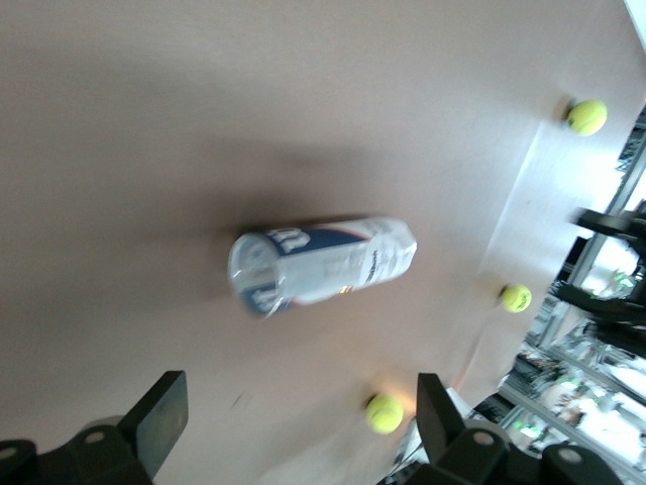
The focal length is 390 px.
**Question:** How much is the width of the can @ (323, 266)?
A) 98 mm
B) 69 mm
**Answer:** B

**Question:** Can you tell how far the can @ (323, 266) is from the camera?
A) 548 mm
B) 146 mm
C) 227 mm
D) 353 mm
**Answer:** D

